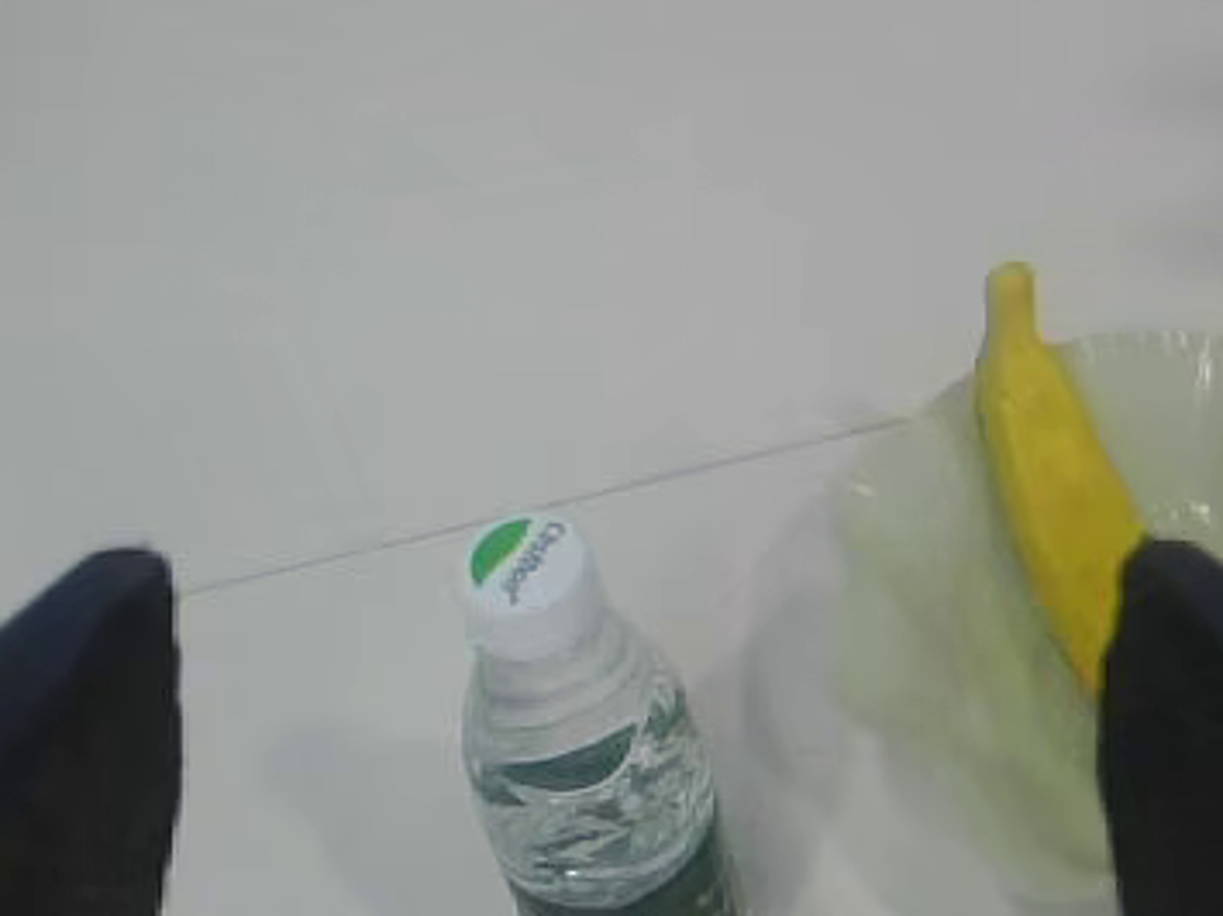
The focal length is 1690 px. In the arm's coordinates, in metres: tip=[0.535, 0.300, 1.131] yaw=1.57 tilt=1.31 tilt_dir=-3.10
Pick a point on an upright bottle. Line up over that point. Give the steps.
Upright bottle: at (597, 786)
Where the gripper would land: below the picture
Gap right in the picture ~ -0.039 m
Gap up in the picture ~ 0.170 m
Picture right, in the arm's axes = (cos(yaw), sin(yaw)) = (cos(1.57), sin(1.57)) = (0.001, 1.000)
Picture up, in the arm's axes = (-sin(yaw), cos(yaw)) = (-1.000, 0.001)
Move = gap right * picture right + gap up * picture up = -0.039 * (0.001, 1.000) + 0.170 * (-1.000, 0.001) = (-0.170, -0.039) m
Goal = tip + move = (0.535, 0.300) + (-0.170, -0.039) = (0.365, 0.261) m
Length of the move = sqrt((-0.170)**2 + (-0.039)**2) = 0.174 m
Lined up to begin with (within 0.02 m)? 0.174 >= 0.02, so no
